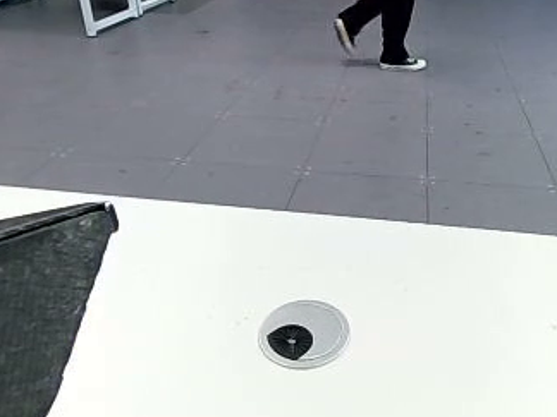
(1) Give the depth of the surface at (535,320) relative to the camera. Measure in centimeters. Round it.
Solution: 33 cm
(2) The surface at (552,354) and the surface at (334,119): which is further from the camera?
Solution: the surface at (334,119)
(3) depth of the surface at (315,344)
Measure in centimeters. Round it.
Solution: 33 cm
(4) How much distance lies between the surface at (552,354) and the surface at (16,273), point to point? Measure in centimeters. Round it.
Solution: 31 cm
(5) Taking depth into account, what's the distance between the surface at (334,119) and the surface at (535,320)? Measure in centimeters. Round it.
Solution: 206 cm
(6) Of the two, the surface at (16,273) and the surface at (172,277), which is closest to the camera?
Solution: the surface at (16,273)
